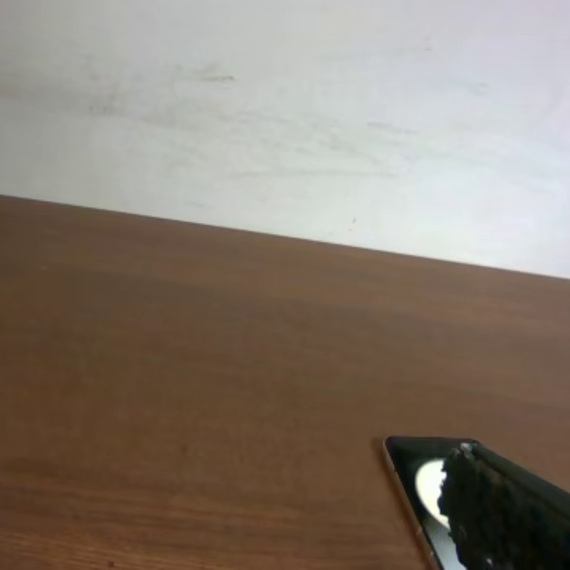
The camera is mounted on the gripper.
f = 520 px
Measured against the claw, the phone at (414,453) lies right.
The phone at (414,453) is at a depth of thirty-three centimetres.
